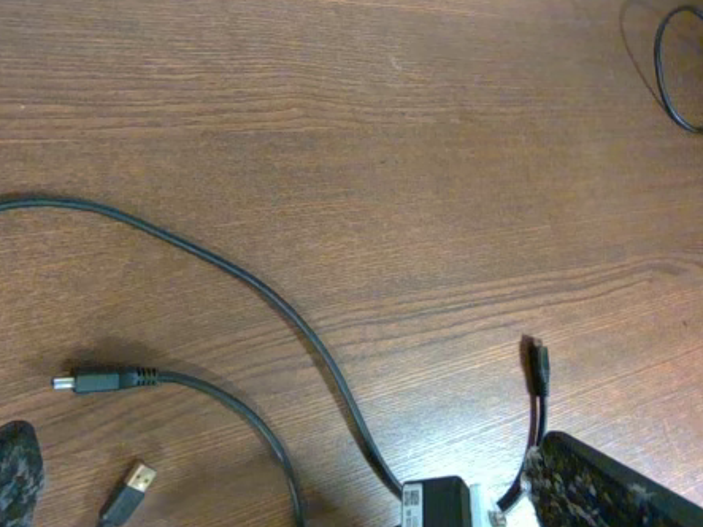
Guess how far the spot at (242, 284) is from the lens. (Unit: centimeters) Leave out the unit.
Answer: 31.3
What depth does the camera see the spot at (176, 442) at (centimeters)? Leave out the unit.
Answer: 27.2
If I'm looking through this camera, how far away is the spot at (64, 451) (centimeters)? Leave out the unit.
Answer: 24.4
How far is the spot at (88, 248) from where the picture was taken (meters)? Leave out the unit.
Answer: 0.273
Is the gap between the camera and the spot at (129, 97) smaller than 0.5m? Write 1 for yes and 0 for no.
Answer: 1
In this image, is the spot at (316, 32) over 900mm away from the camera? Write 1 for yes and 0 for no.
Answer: 0
